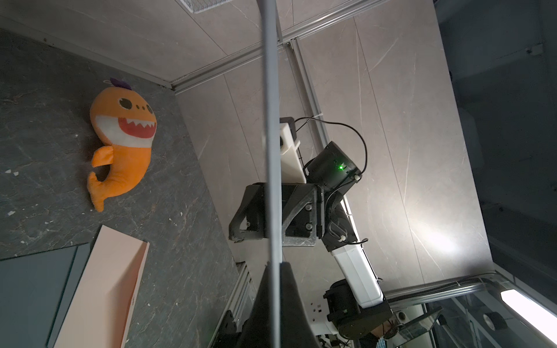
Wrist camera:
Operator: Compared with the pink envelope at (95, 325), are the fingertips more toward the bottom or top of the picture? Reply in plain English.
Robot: The fingertips are closer to the top edge than the pink envelope at (95, 325).
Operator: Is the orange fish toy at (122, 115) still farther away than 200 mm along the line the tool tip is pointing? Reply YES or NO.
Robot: YES
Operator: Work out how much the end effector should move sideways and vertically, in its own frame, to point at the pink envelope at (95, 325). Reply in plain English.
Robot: It's 283 mm left and 256 mm down.
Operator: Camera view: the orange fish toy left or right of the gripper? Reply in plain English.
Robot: Left.
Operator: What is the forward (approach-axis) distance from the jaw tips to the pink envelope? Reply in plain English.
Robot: Roughly 103 mm.
